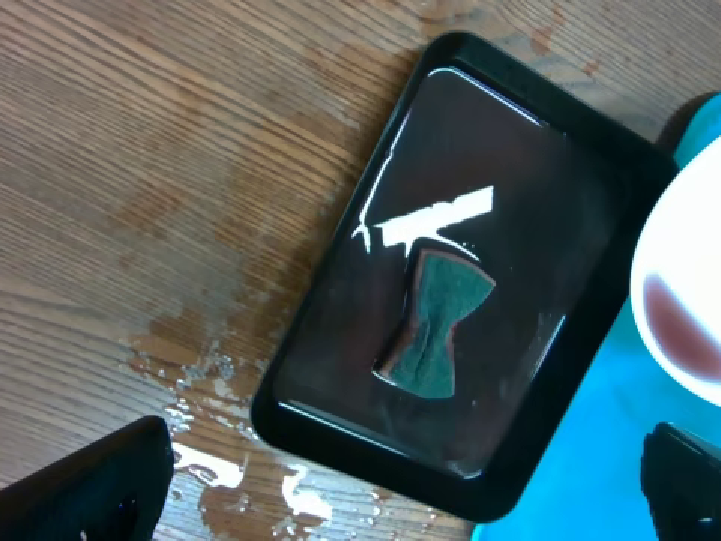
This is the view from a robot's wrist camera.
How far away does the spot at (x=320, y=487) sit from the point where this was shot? 34.7 cm
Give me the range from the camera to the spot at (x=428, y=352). 31.5 cm
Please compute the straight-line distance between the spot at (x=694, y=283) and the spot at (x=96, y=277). 35.1 cm
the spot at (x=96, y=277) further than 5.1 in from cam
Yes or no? yes
